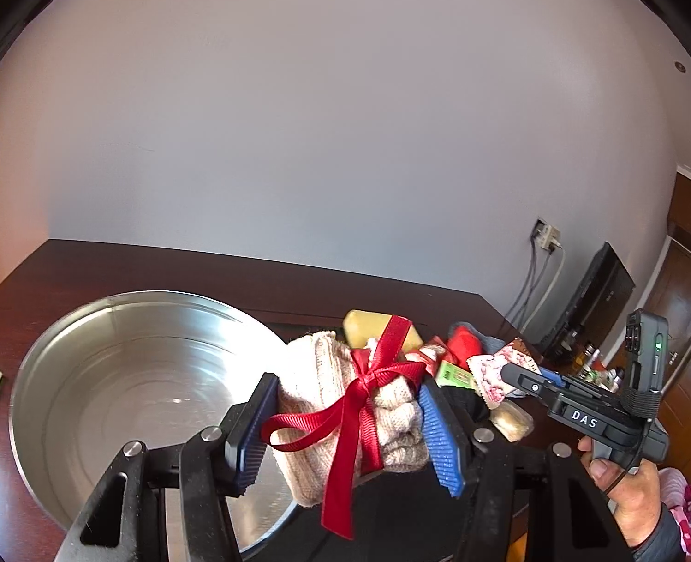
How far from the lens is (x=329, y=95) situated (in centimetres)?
41.4

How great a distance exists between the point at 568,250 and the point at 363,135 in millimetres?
875

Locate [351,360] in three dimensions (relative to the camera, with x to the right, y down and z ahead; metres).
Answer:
(0.002, 0.031, 0.106)

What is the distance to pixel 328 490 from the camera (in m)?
0.069

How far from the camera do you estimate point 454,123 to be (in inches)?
19.90

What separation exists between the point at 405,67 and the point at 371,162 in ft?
0.701

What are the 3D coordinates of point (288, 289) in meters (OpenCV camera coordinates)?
(-0.093, 0.013, 0.455)

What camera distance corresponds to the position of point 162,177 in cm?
38.3

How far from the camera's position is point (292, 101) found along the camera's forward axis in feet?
1.316

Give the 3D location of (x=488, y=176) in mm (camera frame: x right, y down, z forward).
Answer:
(342, -258, 589)

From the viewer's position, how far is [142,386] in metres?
0.198

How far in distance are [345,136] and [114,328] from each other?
1.489 feet

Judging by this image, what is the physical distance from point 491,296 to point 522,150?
17.51 inches

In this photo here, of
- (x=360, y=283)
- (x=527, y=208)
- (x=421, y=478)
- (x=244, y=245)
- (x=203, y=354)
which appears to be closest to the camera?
(x=421, y=478)

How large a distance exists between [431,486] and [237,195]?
1.632 ft

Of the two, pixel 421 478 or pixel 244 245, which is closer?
pixel 421 478

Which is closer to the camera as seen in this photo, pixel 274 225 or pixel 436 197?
pixel 274 225

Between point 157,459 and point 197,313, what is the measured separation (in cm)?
21.3

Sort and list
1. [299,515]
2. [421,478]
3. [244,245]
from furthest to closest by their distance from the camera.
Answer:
[244,245], [421,478], [299,515]

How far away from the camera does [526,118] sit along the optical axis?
1.765 feet

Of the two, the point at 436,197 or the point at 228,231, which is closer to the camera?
the point at 228,231

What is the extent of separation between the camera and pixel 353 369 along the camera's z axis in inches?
4.03

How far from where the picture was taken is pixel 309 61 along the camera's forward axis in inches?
14.58
